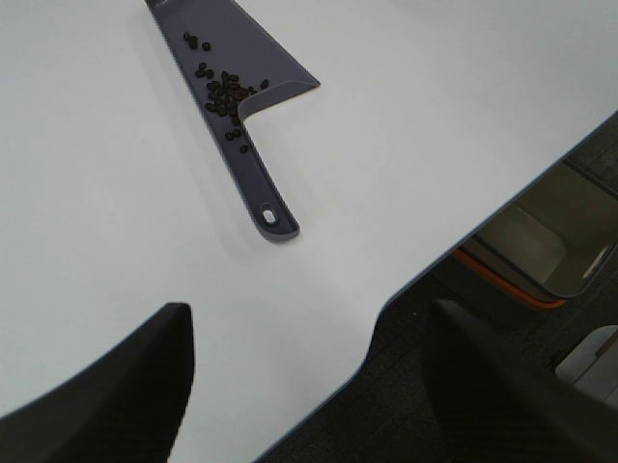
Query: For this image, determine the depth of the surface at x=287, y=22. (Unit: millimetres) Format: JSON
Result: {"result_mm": 509}
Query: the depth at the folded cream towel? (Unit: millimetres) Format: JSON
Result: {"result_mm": null}
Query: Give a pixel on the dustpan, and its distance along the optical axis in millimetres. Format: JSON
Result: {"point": [252, 58], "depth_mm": 479}
